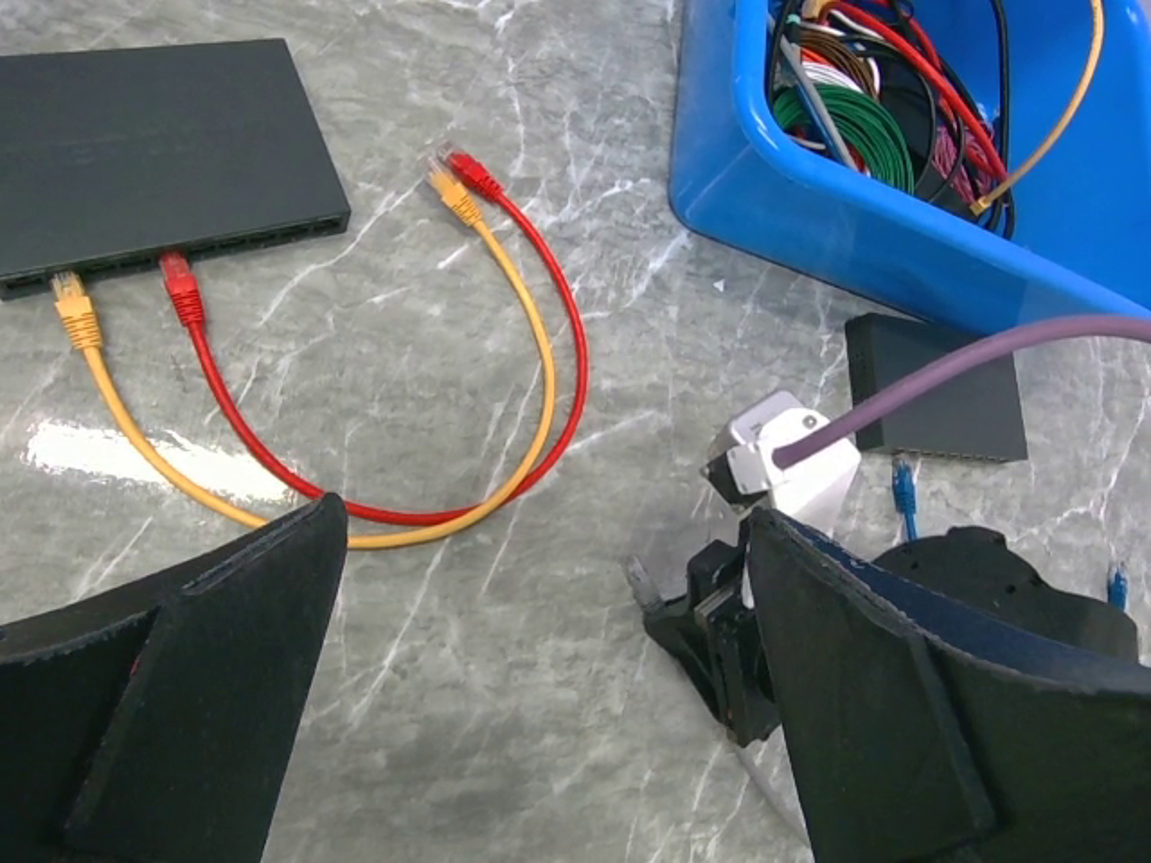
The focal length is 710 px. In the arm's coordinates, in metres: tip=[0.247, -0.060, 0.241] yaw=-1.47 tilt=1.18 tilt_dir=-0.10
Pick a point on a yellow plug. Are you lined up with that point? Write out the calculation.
Yellow plug: at (74, 304)
Spot straight below the gripper: (362, 575)
Offset right in the picture ≈ -0.137 m
Offset up in the picture ≈ 0.111 m
Picture right, in the arm's axes = (cos(yaw), sin(yaw)) = (cos(-1.47), sin(-1.47)) = (0.101, -0.995)
Picture up, in the arm's axes = (-sin(yaw), cos(yaw)) = (0.995, 0.101)
Move = offset right × picture right + offset up × picture up = -0.137 × (0.101, -0.995) + 0.111 × (0.995, 0.101) = (0.097, 0.148) m
New position = tip + move = (0.247, -0.060) + (0.097, 0.148) = (0.344, 0.088) m
Distance to move = √(0.097² + 0.148²) = 0.177 m
Lined up (within 0.02 m)? 0.177 ≥ 0.02, so no
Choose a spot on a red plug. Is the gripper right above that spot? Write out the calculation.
Red plug: at (182, 283)
Spot straight below the gripper: (362, 575)
Offset right in the picture ≈ -0.097 m
Offset up in the picture ≈ 0.130 m
Picture right, in the arm's axes = (cos(yaw), sin(yaw)) = (cos(-1.47), sin(-1.47)) = (0.101, -0.995)
Picture up, in the arm's axes = (-sin(yaw), cos(yaw)) = (0.995, 0.101)
Move = offset right × picture right + offset up × picture up = -0.097 × (0.101, -0.995) + 0.130 × (0.995, 0.101) = (0.120, 0.110) m
New position = tip + move = (0.247, -0.060) + (0.120, 0.110) = (0.367, 0.050) m
Distance to move = √(0.120² + 0.110²) = 0.163 m
Lined up (within 0.02 m)? 0.163 ≥ 0.02, so no
